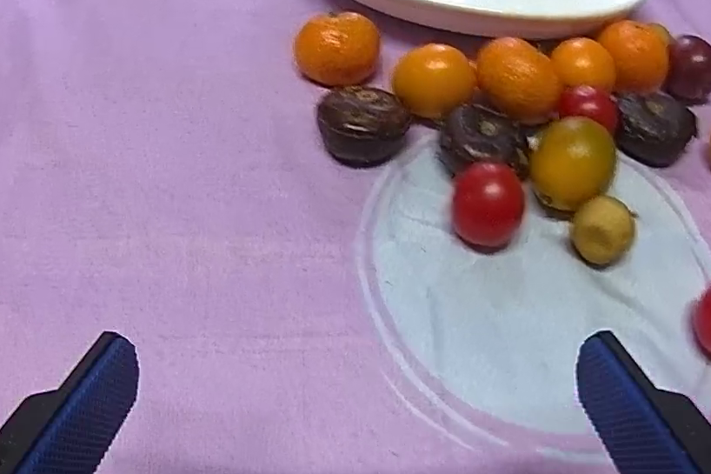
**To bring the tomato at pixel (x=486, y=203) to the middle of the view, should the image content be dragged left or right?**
Left

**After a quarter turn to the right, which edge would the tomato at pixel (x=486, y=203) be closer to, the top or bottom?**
Bottom

